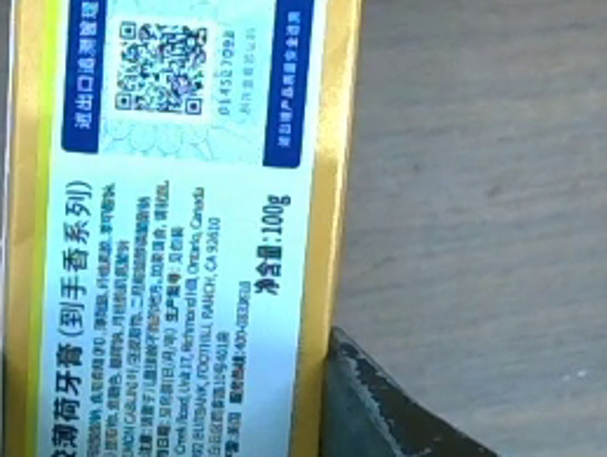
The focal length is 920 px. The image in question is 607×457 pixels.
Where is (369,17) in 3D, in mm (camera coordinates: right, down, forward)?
(18, -61, 263)

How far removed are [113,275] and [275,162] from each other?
0.03m

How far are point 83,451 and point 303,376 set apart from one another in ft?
0.11

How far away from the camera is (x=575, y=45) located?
0.882 feet

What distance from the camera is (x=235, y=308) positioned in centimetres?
12.6

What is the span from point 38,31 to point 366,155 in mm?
151

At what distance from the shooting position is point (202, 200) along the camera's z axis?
0.406 feet

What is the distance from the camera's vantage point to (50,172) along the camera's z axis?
0.397ft

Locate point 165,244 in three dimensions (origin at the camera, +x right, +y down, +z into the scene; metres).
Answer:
(-0.019, 0.002, 0.124)

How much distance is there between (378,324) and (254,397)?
5.90 inches

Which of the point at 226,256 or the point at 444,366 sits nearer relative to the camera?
the point at 226,256

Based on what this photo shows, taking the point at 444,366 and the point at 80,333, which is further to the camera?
the point at 444,366

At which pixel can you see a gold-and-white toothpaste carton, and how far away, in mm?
(193, 69), 122 mm

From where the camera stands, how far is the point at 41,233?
12.2 cm

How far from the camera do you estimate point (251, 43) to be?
0.12 m

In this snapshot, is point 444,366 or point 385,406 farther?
point 444,366

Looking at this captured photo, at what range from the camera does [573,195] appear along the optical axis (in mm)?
266

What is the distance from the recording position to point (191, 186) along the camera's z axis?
12.3cm
